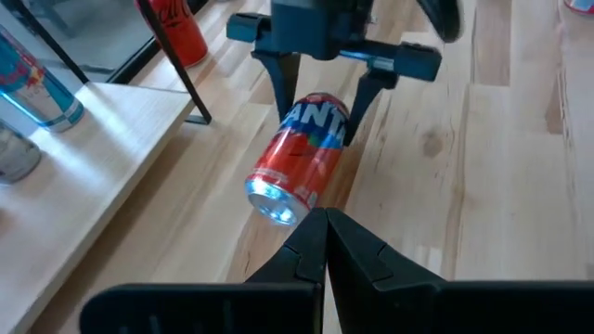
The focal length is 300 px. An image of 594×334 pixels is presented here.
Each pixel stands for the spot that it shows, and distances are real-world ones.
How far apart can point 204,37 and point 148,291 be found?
0.58 meters

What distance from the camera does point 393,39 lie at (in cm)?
42.2

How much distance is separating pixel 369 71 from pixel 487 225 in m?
0.16

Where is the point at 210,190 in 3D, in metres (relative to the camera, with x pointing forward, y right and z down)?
(0.329, -0.097, 0.023)

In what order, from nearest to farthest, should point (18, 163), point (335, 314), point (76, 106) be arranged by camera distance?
point (335, 314) < point (18, 163) < point (76, 106)

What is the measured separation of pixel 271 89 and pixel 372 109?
14.3 cm

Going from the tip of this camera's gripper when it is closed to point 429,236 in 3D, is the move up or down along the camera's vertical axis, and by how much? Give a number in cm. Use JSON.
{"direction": "down", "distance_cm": 3.7}

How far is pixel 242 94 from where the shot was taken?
418 millimetres

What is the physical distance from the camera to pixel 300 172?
245mm

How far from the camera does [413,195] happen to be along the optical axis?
278mm

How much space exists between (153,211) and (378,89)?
26.3cm

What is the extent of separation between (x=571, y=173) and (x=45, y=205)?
0.50 metres

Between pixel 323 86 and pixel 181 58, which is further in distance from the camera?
pixel 181 58

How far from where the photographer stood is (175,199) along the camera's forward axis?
0.33 m

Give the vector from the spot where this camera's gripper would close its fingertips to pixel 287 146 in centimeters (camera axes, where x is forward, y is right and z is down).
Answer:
(14.7, -2.0, -3.9)

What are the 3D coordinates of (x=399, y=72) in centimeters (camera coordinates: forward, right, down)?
(23.2, 7.8, -7.5)

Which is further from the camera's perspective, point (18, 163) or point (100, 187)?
point (18, 163)

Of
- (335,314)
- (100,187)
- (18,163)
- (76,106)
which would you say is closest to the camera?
(335,314)

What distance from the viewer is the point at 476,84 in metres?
0.34

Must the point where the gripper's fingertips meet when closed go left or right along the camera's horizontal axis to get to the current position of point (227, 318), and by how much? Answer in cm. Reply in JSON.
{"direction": "left", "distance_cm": 1.9}

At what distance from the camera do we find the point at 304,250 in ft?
0.23

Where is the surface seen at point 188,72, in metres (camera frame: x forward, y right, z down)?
(0.477, -0.175, -0.155)

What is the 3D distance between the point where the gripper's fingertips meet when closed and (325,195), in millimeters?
189

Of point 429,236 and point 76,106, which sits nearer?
point 429,236

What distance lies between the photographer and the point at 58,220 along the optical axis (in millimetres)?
287

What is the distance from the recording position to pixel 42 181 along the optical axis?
325 mm

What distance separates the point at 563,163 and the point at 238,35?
12.30 inches
